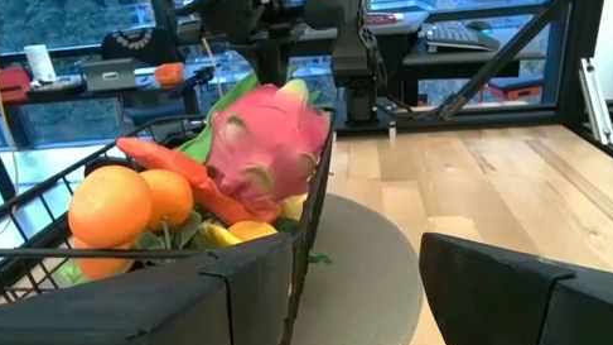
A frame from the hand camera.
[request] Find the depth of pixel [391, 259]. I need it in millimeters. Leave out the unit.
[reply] 392
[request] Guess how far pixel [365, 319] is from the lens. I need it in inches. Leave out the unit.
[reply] 12.6
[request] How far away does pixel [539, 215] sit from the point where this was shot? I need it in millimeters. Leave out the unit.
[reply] 448
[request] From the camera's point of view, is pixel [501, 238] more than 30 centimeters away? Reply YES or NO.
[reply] YES
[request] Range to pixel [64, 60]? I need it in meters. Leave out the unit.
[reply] 3.590
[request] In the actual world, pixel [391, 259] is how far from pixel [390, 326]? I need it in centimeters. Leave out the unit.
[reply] 9.1
